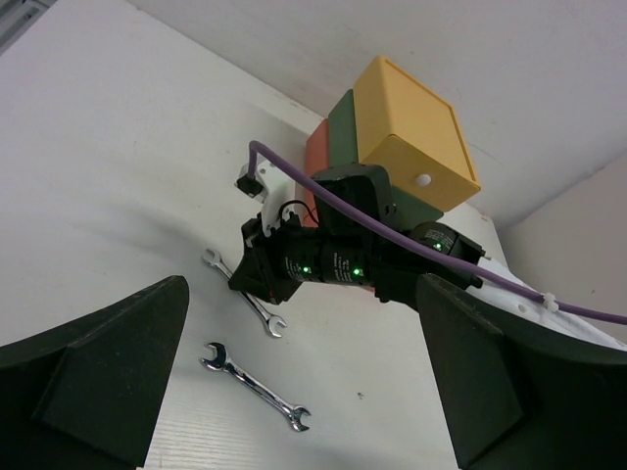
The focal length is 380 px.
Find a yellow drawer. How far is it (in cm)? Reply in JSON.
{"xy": [408, 127], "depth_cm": 52.6}
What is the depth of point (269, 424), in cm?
43.4
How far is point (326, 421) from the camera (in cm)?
47.7
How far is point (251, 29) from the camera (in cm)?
71.9
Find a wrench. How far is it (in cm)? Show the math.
Position in the image: (292, 411)
Edge pixels: (215, 357), (300, 420)
Size in the image = √((300 - 215)² + (420 - 357)²) = 106 px
True size ≈ 12.7 cm
Distance from the camera = focal length × true size / size in the image = 380 × 12.7 / 106 = 45.5 cm
